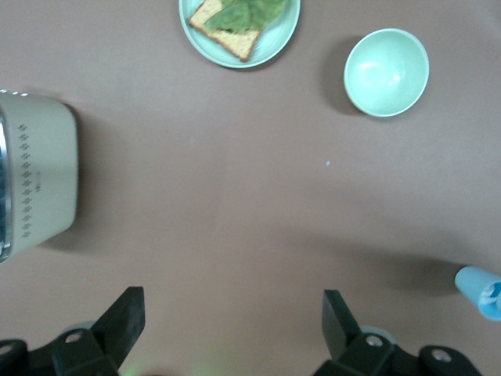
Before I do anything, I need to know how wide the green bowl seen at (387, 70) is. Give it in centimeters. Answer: 13.5
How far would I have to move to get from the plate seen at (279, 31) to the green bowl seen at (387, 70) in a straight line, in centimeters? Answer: 19.9
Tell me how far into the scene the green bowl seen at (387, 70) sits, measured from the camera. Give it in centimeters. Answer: 52.3
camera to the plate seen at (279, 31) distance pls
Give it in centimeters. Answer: 52.2
